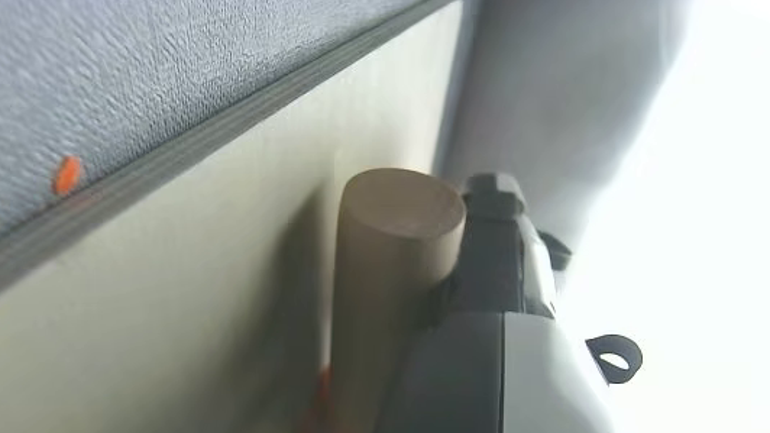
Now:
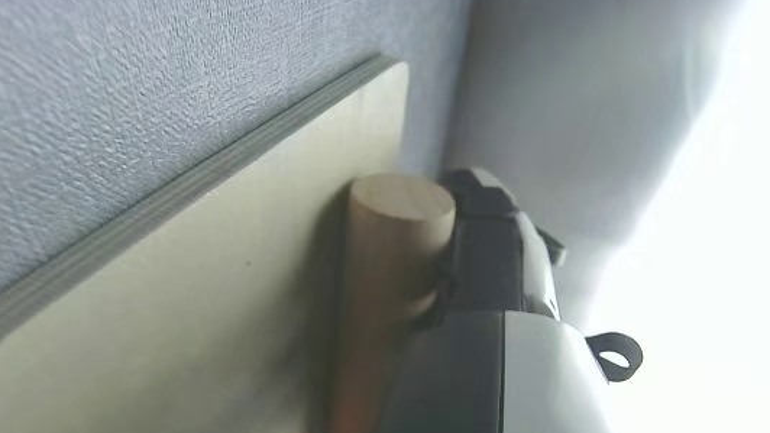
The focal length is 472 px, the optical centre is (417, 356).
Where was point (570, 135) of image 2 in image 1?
[567, 87]
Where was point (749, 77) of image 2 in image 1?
[709, 37]
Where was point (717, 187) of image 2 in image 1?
[685, 132]
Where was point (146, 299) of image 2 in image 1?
[347, 109]
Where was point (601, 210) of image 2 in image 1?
[591, 154]
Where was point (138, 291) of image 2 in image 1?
[346, 100]
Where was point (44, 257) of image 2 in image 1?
[306, 60]
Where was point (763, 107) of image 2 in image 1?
[721, 63]
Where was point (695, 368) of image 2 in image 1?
[668, 301]
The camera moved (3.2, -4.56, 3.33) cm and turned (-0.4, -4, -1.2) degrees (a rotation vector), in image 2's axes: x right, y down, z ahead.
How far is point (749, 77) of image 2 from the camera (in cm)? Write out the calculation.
Same point in image 1: (709, 37)
Lens distortion: too large to triangulate
Depth by eye ≈ 17.6 cm
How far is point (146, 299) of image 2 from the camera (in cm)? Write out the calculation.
Same point in image 1: (347, 109)
Lens distortion: small
With the camera's turn undone = (347, 109) rotated by (0.4, 4, 1.2) degrees = (385, 106)
Disparity in x = 385 − 146 = 239 px
Pixels from centre = 385 − 417 = -32 px
Depth = (focal length × move right − pixels from centre × move ahead) ÷ disparity = (472 × 3.2 − (-32) × 3.33) ÷ 239 = (1510.4 − (-106.56)) ÷ 239 = 1616.96 ÷ 239 = 6.8 cm
